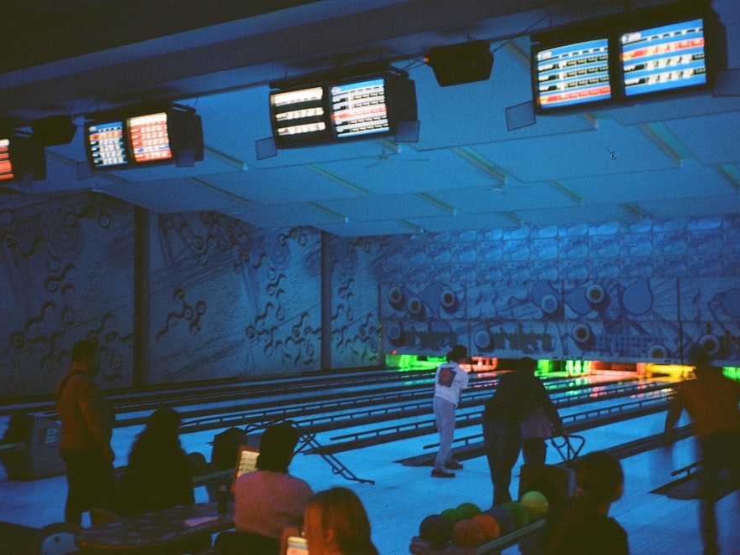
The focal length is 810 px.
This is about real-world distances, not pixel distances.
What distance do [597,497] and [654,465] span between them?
17.9ft

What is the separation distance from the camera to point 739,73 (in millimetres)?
3941

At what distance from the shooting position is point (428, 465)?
7.63 m

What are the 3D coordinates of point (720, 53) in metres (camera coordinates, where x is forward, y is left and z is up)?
(3.95, -1.73, 1.10)

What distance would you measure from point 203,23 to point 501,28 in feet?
6.08

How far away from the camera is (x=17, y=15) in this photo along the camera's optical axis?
5734 mm

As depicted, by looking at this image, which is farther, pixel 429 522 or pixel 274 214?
pixel 274 214

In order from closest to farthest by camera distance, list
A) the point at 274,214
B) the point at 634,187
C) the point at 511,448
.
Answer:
the point at 511,448, the point at 634,187, the point at 274,214

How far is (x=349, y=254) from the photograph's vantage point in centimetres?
1961

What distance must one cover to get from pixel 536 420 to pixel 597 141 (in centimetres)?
505

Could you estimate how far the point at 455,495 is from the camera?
247 inches

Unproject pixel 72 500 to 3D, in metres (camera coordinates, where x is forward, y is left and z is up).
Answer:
(4.66, 1.70, -1.28)

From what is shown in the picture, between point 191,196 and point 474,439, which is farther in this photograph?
point 191,196

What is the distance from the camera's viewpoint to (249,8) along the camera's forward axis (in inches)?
195

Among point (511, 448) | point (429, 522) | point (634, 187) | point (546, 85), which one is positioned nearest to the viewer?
point (429, 522)

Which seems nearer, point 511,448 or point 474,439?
point 511,448

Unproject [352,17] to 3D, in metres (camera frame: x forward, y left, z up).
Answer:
(5.11, 0.11, 1.65)

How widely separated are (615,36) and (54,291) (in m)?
11.0

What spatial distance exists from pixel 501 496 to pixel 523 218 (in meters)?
11.3

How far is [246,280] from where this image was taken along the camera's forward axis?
16.6 metres

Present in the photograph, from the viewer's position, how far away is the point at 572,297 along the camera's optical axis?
17.6 m

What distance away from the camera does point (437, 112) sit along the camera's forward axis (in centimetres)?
858

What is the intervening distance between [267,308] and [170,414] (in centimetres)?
1325
